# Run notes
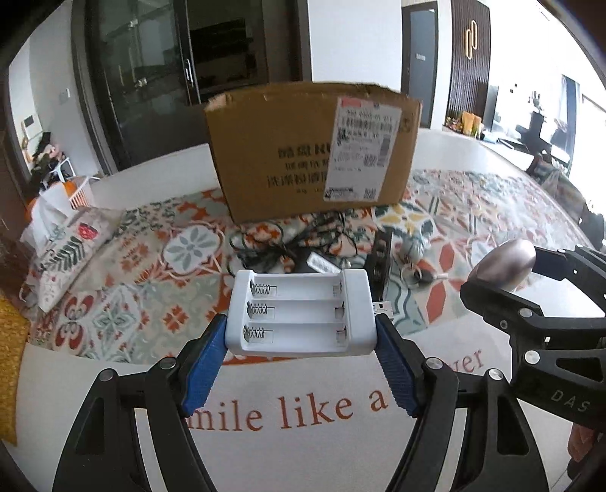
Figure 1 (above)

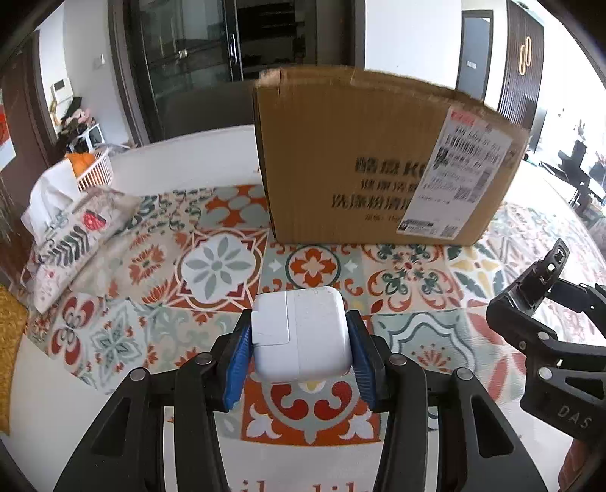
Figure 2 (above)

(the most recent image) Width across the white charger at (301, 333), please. 0.043 meters.
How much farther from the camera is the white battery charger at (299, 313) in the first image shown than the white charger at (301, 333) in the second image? 0.025 meters.
